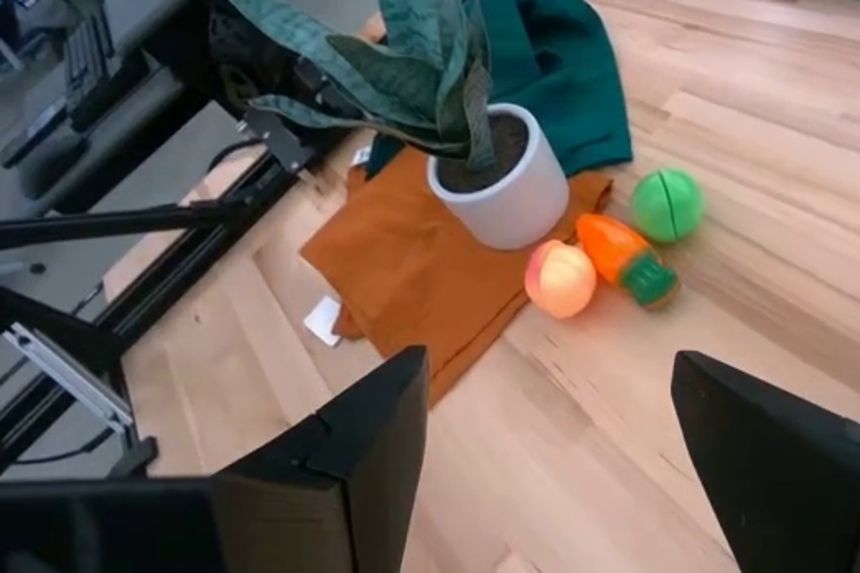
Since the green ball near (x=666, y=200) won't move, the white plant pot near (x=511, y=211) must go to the right in the image to meet it.
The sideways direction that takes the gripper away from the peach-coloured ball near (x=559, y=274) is left.
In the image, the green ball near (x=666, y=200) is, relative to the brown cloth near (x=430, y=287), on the right.
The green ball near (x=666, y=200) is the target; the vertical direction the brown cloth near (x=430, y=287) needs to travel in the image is up.
